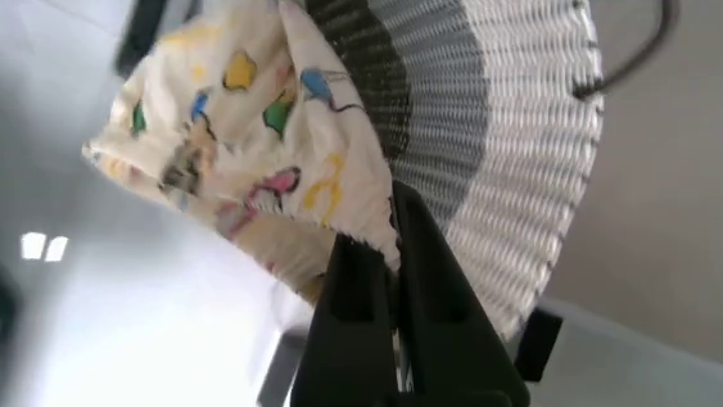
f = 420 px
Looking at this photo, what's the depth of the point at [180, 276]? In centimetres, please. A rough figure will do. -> Around 67 cm
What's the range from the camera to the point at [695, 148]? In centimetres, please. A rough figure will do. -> Around 86 cm
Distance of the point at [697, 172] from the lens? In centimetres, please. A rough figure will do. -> Around 85 cm
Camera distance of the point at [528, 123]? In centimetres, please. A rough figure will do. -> Around 49 cm
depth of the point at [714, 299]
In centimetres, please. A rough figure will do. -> Around 79 cm
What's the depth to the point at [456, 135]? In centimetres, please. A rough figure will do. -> Around 59 cm
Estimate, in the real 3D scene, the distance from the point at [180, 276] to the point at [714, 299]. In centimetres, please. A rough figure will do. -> Around 97 cm
